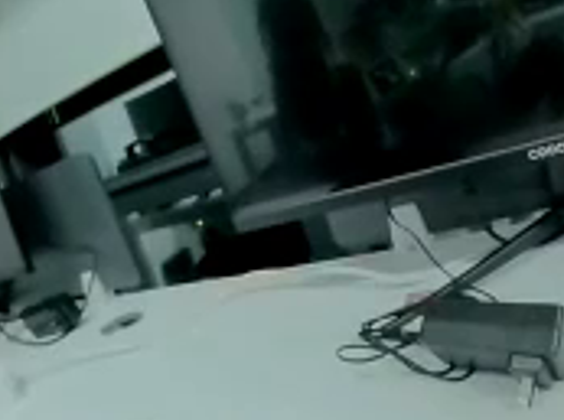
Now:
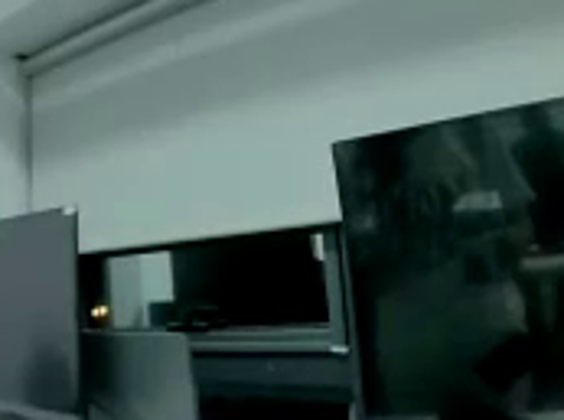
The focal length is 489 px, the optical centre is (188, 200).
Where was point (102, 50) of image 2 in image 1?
out of view
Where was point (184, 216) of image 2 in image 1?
[94, 56]
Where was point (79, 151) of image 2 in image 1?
out of view
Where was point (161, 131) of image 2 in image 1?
out of view
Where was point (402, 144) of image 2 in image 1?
out of view
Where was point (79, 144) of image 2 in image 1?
out of view
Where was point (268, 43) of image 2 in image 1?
out of view
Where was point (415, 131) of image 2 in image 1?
out of view
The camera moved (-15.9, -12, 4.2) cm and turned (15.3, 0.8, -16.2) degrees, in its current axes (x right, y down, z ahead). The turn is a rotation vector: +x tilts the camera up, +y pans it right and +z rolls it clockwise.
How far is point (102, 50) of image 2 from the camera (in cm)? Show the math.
In image 1: out of view, so can't triangulate
Estimated depth ≈ 125.8 cm
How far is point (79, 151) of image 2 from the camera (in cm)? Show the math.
In image 1: out of view, so can't triangulate
Estimated depth ≈ 127.8 cm
